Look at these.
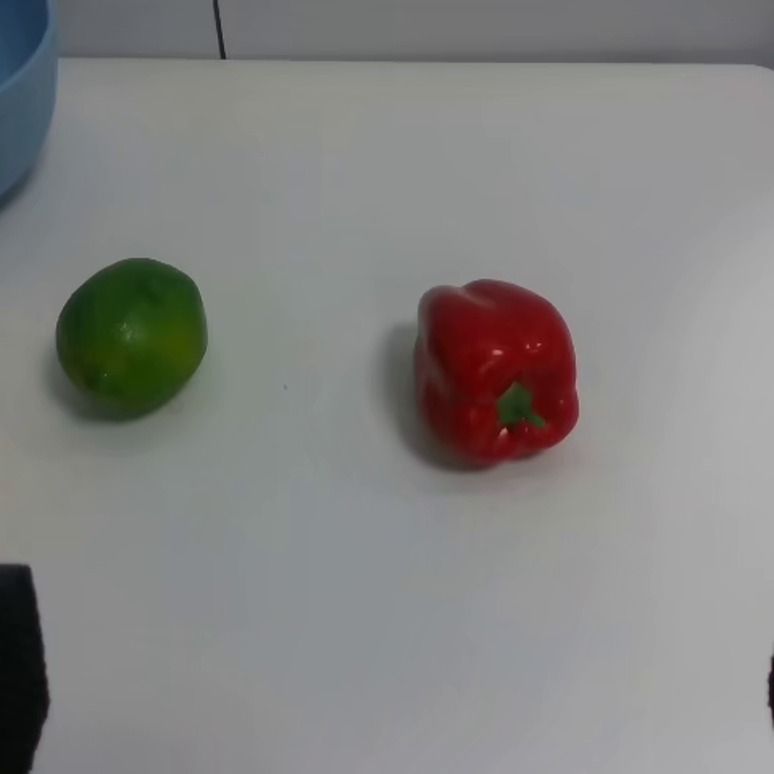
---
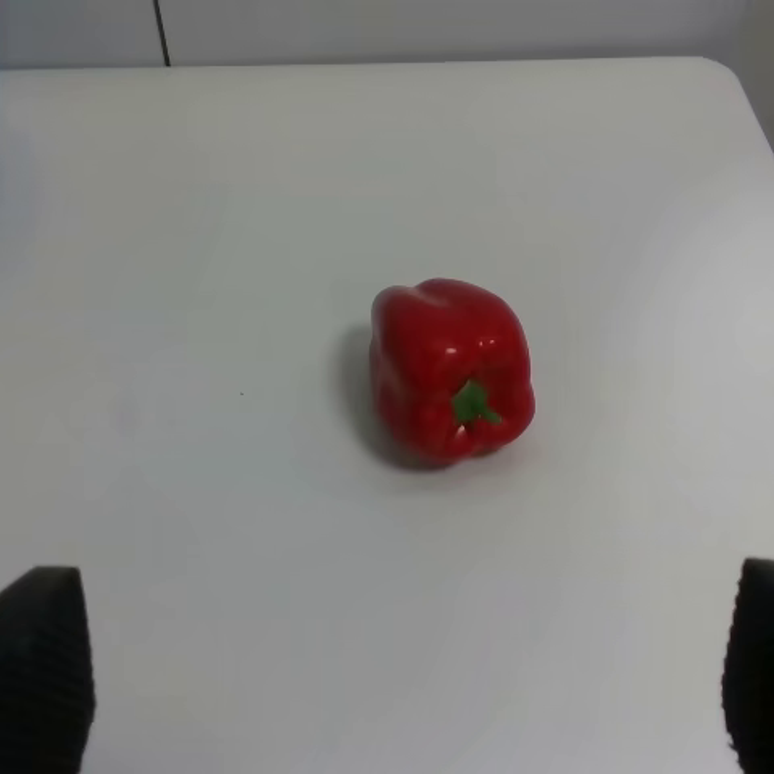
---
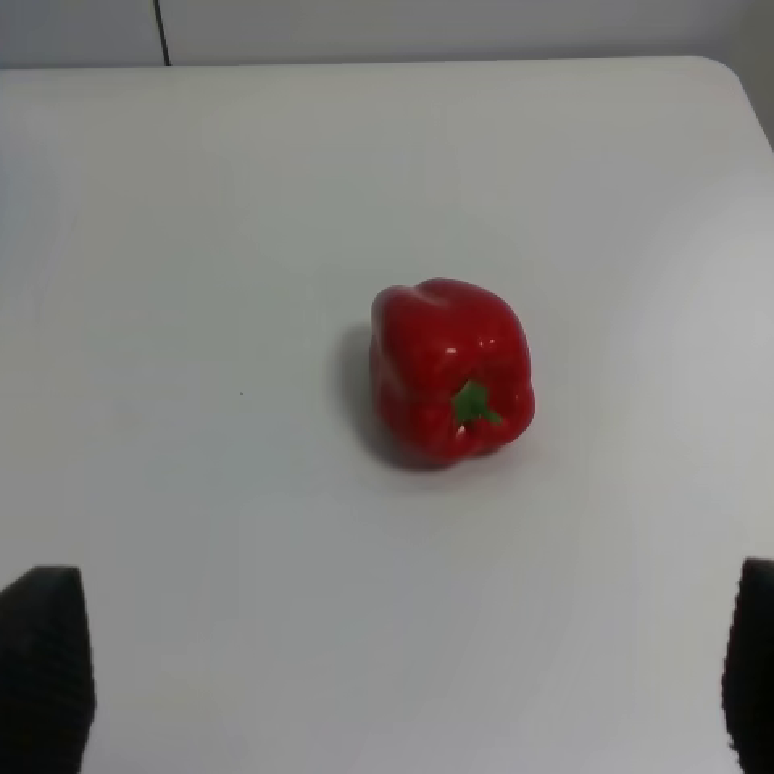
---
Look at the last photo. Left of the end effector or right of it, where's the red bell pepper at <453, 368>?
Right
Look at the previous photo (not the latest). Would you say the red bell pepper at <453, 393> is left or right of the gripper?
Right
